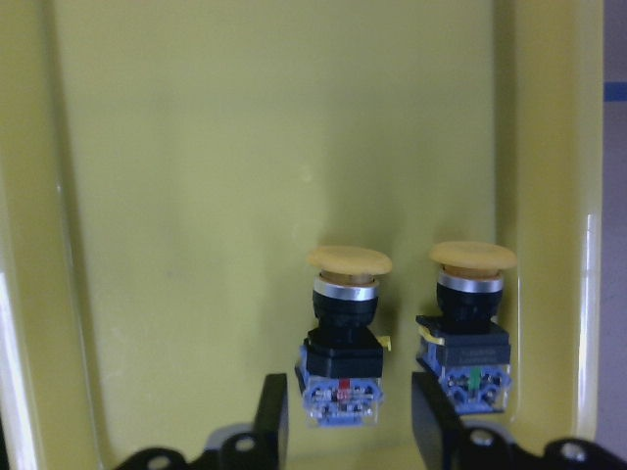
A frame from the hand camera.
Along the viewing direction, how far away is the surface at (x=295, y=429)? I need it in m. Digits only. 0.229
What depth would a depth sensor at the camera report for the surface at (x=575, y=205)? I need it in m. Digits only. 0.204
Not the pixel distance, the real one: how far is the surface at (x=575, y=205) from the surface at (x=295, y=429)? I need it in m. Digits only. 0.170
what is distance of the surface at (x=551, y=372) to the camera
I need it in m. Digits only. 0.226
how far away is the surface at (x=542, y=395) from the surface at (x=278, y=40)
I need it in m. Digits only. 0.216
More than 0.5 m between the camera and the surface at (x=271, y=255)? no
